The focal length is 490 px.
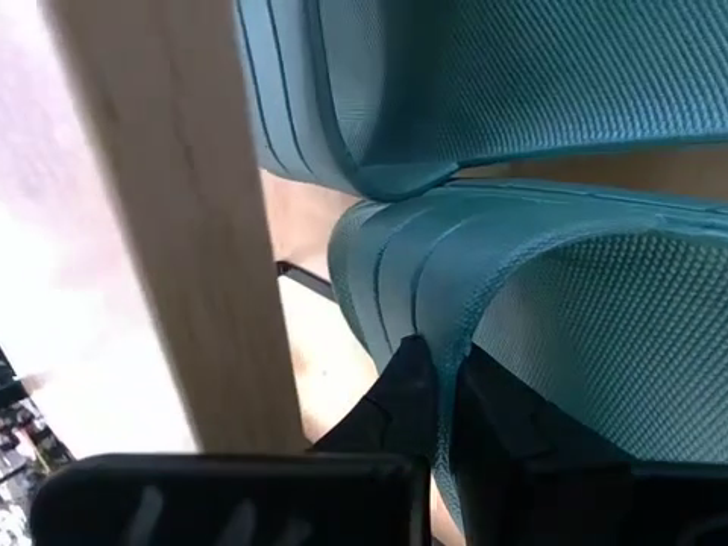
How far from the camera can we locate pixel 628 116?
12.8 cm

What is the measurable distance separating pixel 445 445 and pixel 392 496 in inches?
2.35

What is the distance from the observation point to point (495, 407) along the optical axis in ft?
0.24

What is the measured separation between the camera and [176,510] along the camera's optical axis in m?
0.04

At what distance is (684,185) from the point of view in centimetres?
14.7

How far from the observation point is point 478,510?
0.07 m

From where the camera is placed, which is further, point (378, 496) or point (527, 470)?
point (527, 470)

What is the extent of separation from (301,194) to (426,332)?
19.9 cm

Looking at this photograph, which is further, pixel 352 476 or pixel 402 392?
pixel 402 392

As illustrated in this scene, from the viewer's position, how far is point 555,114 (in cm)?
14.2

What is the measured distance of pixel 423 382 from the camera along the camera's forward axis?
3.19 inches

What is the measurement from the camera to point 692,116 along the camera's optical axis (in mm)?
118

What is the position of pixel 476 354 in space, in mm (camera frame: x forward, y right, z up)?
(95, 22, -16)

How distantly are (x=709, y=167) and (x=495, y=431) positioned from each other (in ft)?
0.41

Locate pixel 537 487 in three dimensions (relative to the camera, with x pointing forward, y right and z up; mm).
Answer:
(52, 19, -24)

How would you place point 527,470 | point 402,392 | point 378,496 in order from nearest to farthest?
point 378,496 → point 527,470 → point 402,392

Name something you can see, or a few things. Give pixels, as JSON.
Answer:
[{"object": "strap", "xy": [437, 285]}]
